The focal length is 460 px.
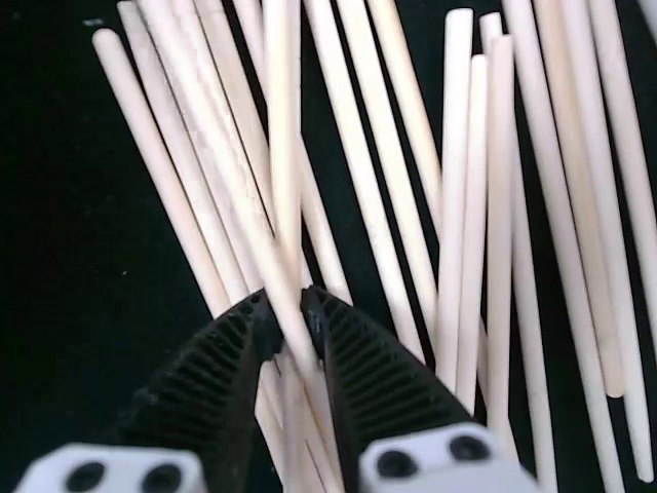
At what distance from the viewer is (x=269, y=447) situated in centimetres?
13.7

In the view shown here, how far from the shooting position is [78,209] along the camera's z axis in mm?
117

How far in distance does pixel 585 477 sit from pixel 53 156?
18.5 cm

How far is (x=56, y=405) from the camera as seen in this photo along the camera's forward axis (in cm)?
13.2

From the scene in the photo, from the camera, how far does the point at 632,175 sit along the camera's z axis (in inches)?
4.88

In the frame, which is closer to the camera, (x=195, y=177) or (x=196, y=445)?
(x=196, y=445)

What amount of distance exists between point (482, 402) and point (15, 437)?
13.8 centimetres

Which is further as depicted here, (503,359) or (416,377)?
(503,359)

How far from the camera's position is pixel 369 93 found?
11.3 cm

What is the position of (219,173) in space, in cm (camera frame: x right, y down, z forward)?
(-2.6, -1.7, 11.6)

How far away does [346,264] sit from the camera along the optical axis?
12.6cm

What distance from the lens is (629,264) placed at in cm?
13.4

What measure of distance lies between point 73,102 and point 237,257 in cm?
5.3

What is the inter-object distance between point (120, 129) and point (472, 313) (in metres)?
0.10

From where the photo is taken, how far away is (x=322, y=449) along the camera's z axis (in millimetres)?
134

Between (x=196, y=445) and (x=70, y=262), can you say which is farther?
(x=70, y=262)

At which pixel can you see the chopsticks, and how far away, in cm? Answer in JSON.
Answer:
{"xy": [462, 205], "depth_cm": 12.2}

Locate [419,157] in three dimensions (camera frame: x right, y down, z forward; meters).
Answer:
(0.025, -0.021, 0.119)
